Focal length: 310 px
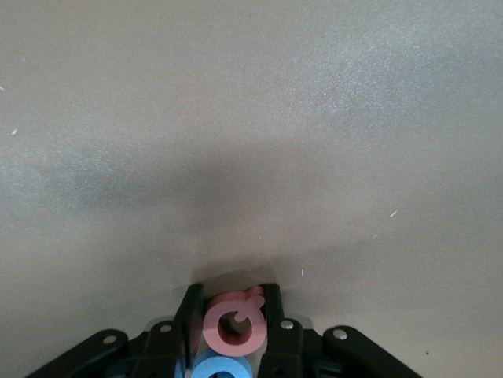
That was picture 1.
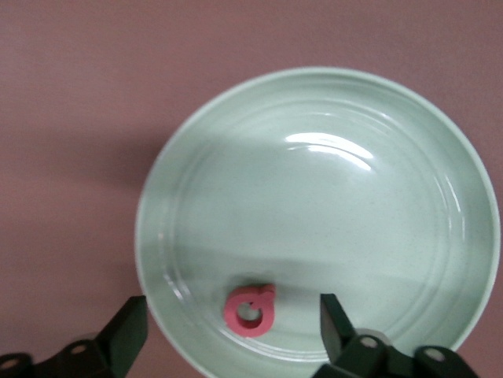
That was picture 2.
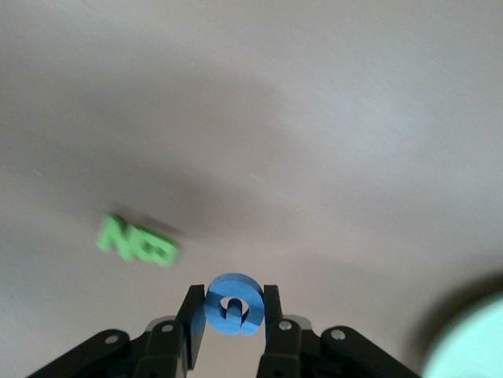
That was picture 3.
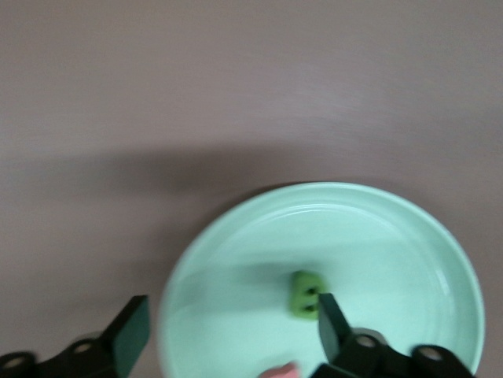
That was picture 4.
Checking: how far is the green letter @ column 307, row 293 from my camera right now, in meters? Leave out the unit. 0.201
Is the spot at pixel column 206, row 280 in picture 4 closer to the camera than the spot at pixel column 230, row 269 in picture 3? Yes.
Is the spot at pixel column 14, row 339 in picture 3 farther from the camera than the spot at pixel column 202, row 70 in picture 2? Yes.
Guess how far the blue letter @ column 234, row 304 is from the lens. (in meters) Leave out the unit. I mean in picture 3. 0.148
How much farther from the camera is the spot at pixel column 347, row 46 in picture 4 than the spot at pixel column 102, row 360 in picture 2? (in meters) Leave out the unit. 0.085
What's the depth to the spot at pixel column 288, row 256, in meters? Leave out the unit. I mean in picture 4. 0.203
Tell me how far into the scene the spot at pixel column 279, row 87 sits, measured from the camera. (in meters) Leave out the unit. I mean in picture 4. 0.189
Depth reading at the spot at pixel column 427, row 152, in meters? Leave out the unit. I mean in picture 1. 0.140
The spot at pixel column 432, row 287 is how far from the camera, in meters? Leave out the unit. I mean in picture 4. 0.201
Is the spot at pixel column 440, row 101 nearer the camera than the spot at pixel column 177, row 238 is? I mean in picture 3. Yes.
